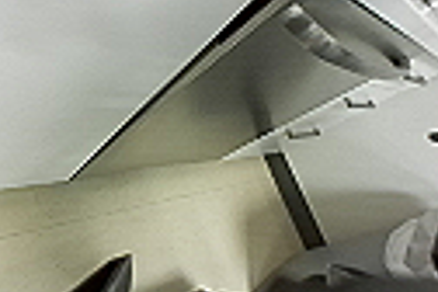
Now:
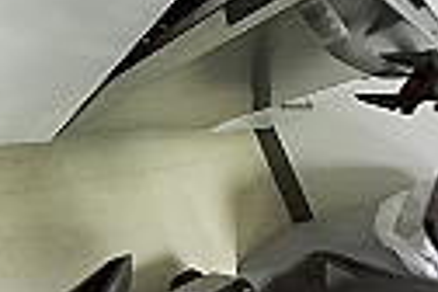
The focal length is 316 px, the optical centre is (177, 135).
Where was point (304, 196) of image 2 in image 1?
[314, 220]
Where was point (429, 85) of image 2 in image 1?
moved
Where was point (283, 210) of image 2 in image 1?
[293, 233]
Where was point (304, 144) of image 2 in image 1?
[313, 169]
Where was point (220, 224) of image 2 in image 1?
[232, 252]
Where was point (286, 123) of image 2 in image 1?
[295, 150]
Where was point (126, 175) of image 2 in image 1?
[139, 207]
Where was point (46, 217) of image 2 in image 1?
[64, 252]
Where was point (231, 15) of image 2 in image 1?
moved
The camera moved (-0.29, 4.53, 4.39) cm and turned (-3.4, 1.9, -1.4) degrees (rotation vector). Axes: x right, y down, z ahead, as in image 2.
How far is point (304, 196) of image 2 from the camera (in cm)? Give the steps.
Same point in image 1: (314, 220)
Lens distortion: small
With the camera's turn undone = (314, 220) rotated by (3.4, -1.9, 1.4) degrees = (298, 202)
Parallax in x = 298 - 304 = -6 px, too small to triangulate
Depth by eye ≈ 148.4 cm
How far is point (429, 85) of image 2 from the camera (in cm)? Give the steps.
Same point in image 1: it moved, so can't triangulate
Depth by eye ≈ 54.0 cm
